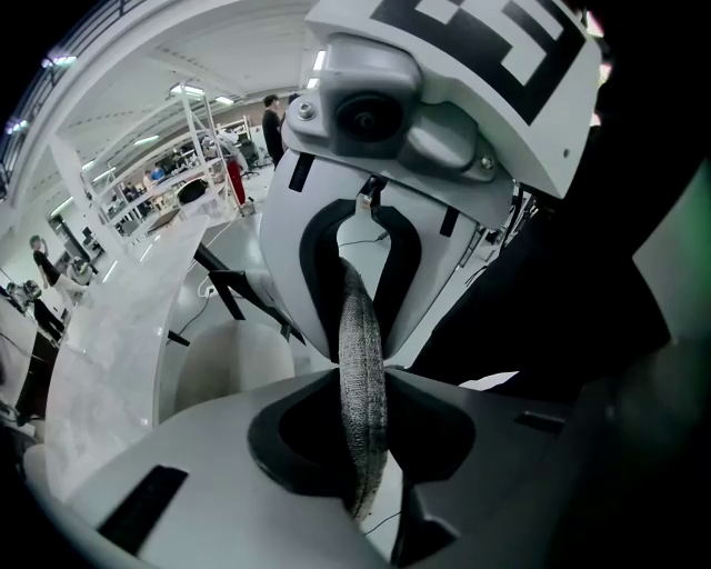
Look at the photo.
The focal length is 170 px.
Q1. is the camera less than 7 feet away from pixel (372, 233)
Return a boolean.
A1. True

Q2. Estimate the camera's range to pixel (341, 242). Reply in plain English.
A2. Somewhere near 4.7 feet.

